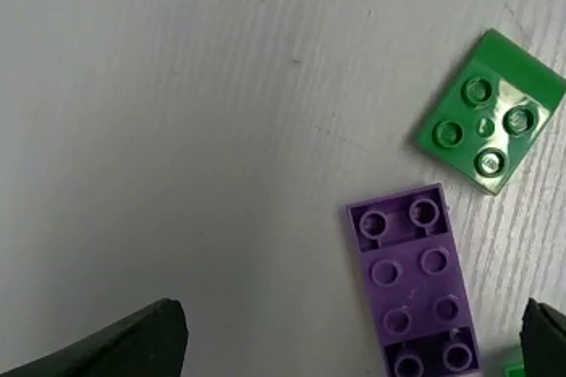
What advance is still needed to bring the fingertips level with the green lego at (502, 99) in centimetres?
=> 8.2
Is the purple lego at (401, 230) positioned less than 4 cm from the arm's fingertips? Write 1 for yes and 0 for no.
=> 0
What's the sideways correction so the jaws line up with the green lego at (502, 99) in centimetres? Count right as positive.
=> +4.5
